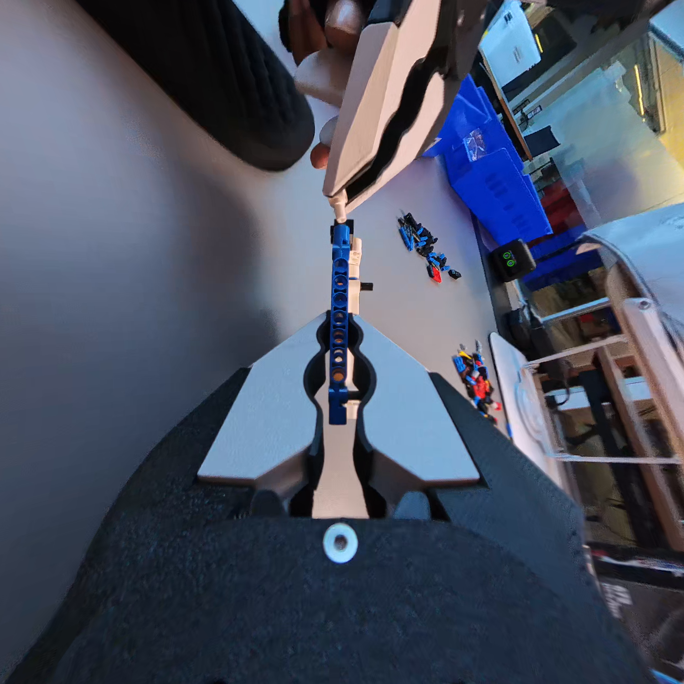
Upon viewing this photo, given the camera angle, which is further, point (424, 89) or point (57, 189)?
point (424, 89)

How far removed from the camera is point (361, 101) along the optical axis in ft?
0.389

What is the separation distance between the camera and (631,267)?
34.1cm

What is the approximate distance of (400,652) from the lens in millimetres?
39

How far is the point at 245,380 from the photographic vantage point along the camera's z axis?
0.091m

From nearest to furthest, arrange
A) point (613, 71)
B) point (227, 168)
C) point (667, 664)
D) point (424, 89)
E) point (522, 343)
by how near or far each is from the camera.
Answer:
1. point (424, 89)
2. point (227, 168)
3. point (667, 664)
4. point (522, 343)
5. point (613, 71)

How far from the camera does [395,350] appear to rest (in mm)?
105

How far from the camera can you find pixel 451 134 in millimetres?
460

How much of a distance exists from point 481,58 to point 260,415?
4164 millimetres

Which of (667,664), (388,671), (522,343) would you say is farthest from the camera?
(522,343)

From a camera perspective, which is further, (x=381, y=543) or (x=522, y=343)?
(x=522, y=343)

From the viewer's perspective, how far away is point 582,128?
165.21 inches

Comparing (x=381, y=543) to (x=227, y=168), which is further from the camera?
(x=227, y=168)

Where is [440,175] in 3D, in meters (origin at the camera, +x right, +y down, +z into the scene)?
(0.187, -0.318, 0.547)

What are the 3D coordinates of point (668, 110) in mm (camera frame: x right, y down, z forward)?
(4155, -2949, 3652)

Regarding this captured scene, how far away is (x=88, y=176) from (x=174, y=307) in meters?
0.069

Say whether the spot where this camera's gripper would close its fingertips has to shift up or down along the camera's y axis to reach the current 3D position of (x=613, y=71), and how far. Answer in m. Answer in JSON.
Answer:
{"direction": "up", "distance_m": 3.840}

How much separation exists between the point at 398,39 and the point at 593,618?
0.178 m

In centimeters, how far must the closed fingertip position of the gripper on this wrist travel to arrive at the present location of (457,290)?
31.1

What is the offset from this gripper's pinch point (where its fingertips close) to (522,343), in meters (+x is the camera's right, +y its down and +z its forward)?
(0.341, 0.017, 0.389)

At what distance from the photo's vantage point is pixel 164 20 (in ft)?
0.549

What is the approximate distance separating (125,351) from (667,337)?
0.481 meters

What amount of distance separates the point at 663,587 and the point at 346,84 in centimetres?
58.7

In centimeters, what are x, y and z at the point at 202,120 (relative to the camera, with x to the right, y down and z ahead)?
(-8.9, -14.0, 18.2)

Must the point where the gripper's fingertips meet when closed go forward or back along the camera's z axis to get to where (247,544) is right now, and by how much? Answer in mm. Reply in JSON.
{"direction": "back", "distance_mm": 103}

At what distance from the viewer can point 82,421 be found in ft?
0.337

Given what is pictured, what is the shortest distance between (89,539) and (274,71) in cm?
31.1
